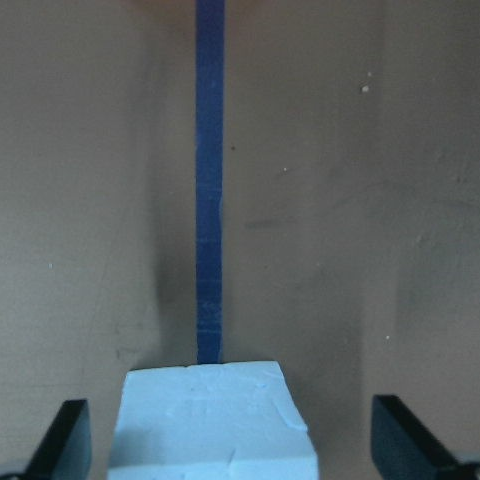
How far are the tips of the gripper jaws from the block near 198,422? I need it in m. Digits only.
0.016
